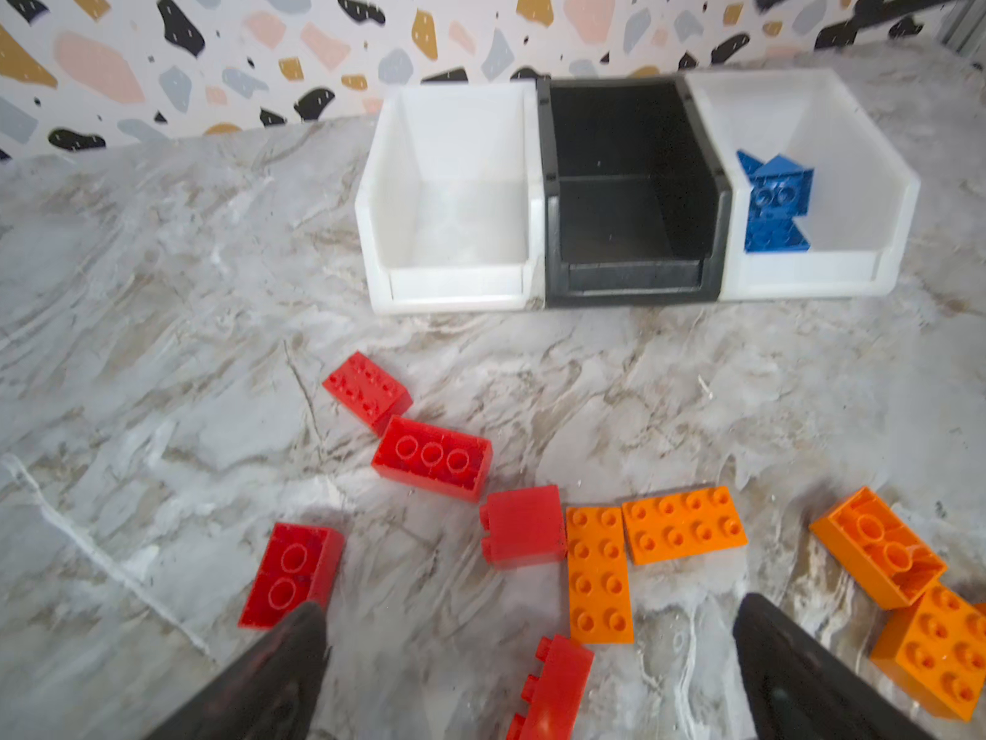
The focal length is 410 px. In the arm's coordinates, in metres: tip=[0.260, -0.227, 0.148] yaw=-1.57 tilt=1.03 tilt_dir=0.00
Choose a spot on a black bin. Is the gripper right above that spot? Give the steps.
Black bin: pixel (637, 186)
Where the gripper would land: (524, 652)
Error right in the image ~ 0.105 m
Error up in the image ~ 0.350 m
Image right, in the arm's axes = (cos(yaw), sin(yaw)) = (cos(-1.57), sin(-1.57)) = (0.001, -1.000)
Image up, in the arm's axes = (-sin(yaw), cos(yaw)) = (1.000, 0.001)
Move = error right * image right + error up * image up = 0.105 * (0.001, -1.000) + 0.350 * (1.000, 0.001) = (0.350, -0.105) m
Goal = tip + move = (0.260, -0.227) + (0.350, -0.105) = (0.610, -0.332) m
Distance to move = sqrt(0.350**2 + (-0.105)**2) = 0.365 m
Lined up (within 0.02 m)? 0.365 >= 0.02, so no
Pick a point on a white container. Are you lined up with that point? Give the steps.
White container: pixel (452, 191)
Where the gripper would land: (524, 652)
Error right in the image ~ -0.069 m
Error up in the image ~ 0.348 m
Image right, in the arm's axes = (cos(yaw), sin(yaw)) = (cos(-1.57), sin(-1.57)) = (0.001, -1.000)
Image up, in the arm's axes = (-sin(yaw), cos(yaw)) = (1.000, 0.001)
Move = error right * image right + error up * image up = -0.069 * (0.001, -1.000) + 0.348 * (1.000, 0.001) = (0.348, 0.069) m
Goal = tip + move = (0.260, -0.227) + (0.348, 0.069) = (0.608, -0.158) m
Distance to move = sqrt(0.348**2 + 0.069**2) = 0.355 m
Lined up (within 0.02 m)? 0.355 >= 0.02, so no
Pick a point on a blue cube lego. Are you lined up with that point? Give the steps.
Blue cube lego: pixel (781, 180)
Where the gripper would land: (524, 652)
Error right in the image ~ 0.210 m
Error up in the image ~ 0.308 m
Image right, in the arm's axes = (cos(yaw), sin(yaw)) = (cos(-1.57), sin(-1.57)) = (0.001, -1.000)
Image up, in the arm's axes = (-sin(yaw), cos(yaw)) = (1.000, 0.001)
Move = error right * image right + error up * image up = 0.210 * (0.001, -1.000) + 0.308 * (1.000, 0.001) = (0.308, -0.210) m
Goal = tip + move = (0.260, -0.227) + (0.308, -0.210) = (0.568, -0.437) m
Distance to move = sqrt(0.308**2 + (-0.210)**2) = 0.373 m
Lined up (within 0.02 m)? 0.373 >= 0.02, so no
